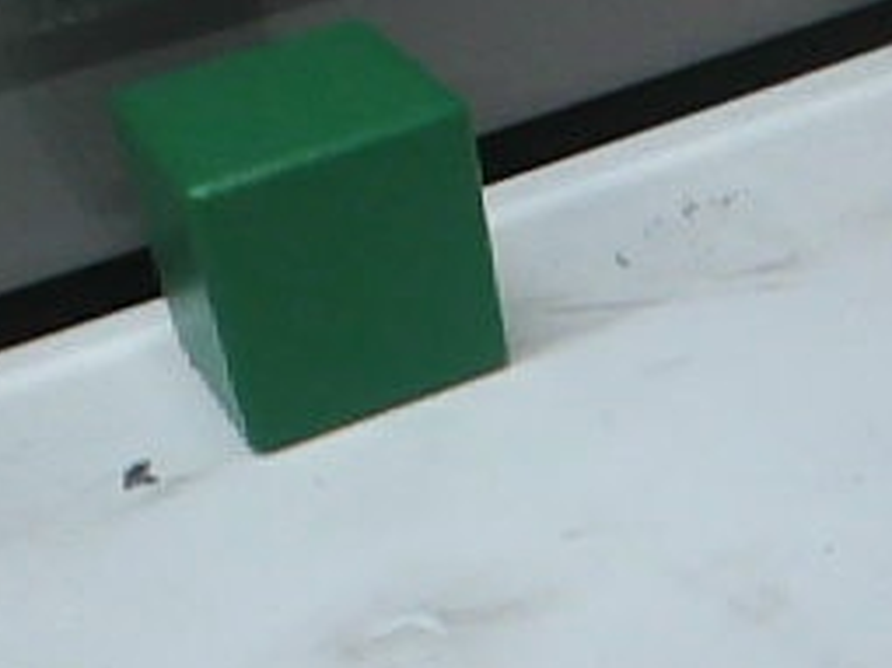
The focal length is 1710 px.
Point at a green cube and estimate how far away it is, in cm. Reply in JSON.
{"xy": [302, 162], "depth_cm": 26.7}
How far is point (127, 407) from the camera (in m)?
0.309
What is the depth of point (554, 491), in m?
0.273
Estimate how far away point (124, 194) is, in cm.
33.1
